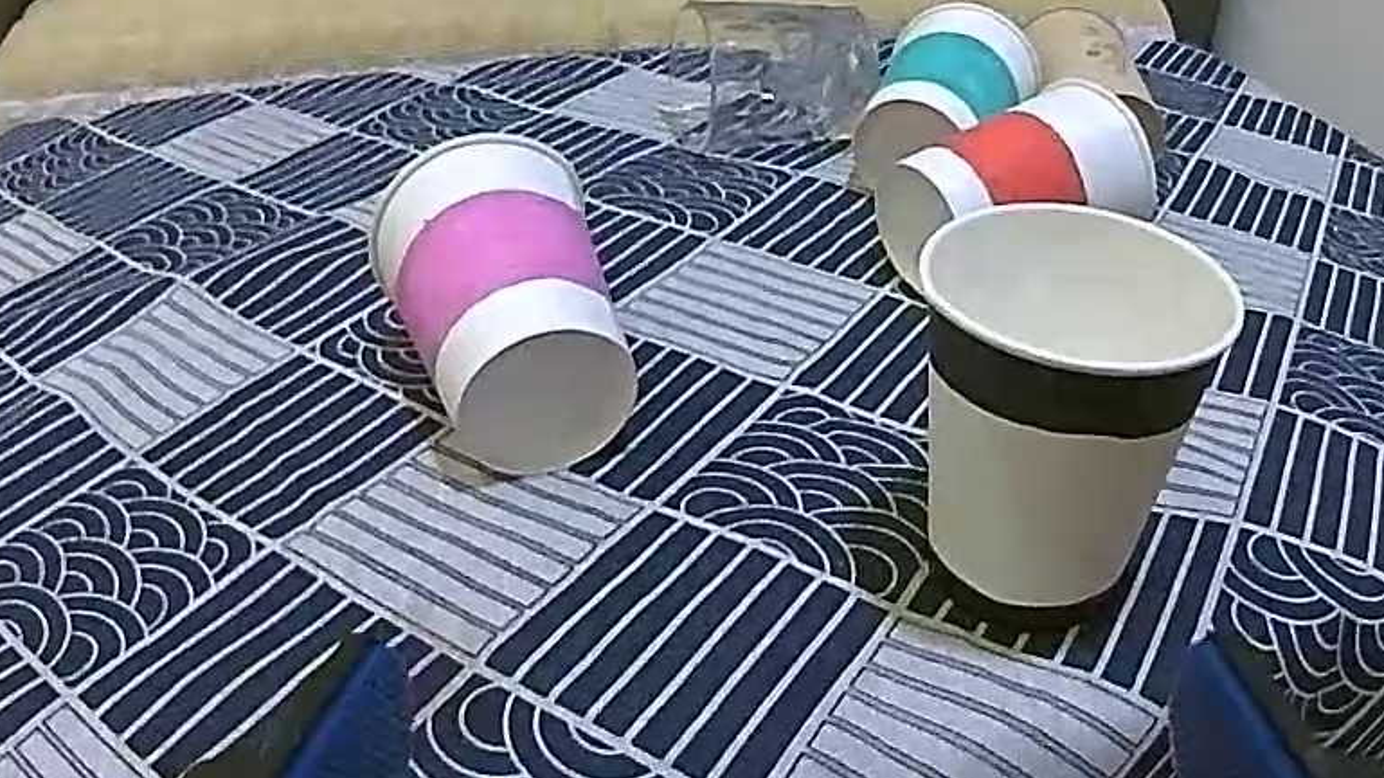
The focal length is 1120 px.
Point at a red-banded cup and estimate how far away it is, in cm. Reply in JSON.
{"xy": [1014, 170], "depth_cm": 39.3}
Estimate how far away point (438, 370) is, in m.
0.296
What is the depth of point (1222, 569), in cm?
29.1
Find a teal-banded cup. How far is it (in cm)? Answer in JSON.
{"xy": [956, 58], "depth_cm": 47.4}
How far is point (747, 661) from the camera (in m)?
0.261
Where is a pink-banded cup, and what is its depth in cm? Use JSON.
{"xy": [503, 294], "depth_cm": 29.5}
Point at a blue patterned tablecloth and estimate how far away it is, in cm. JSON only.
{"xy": [108, 589], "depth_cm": 25.6}
